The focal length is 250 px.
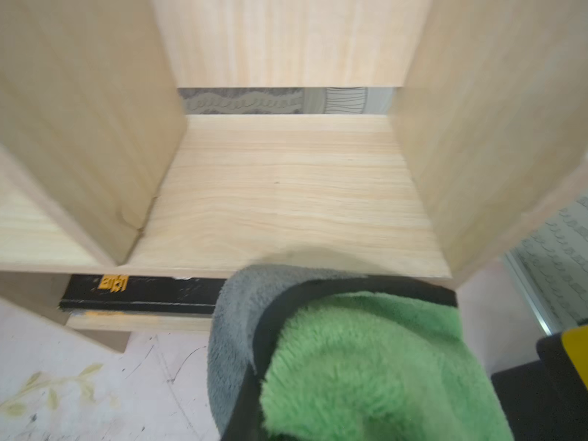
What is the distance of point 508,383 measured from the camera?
31.4 centimetres

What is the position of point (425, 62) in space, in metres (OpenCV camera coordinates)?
(0.088, -0.100, 0.176)

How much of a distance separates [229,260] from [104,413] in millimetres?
318

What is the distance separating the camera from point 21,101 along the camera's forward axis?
0.08m

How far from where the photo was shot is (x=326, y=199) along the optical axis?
0.18 metres

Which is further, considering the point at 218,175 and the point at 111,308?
the point at 111,308

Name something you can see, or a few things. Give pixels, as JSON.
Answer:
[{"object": "cloth", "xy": [361, 363]}]

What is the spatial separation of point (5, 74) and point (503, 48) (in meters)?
0.20

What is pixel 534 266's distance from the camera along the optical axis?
1.581 feet

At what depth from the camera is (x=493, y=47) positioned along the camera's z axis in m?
0.12

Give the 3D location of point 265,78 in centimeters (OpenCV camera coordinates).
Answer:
(-2.4, -10.9, 19.9)

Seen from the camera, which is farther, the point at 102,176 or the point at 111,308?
the point at 111,308

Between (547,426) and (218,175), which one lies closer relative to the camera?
(218,175)

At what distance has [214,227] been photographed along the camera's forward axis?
16.1 cm

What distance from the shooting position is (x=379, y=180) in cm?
19.0

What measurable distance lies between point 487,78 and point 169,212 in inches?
7.58

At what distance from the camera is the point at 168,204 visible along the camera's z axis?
170 mm

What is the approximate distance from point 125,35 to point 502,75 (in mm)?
194
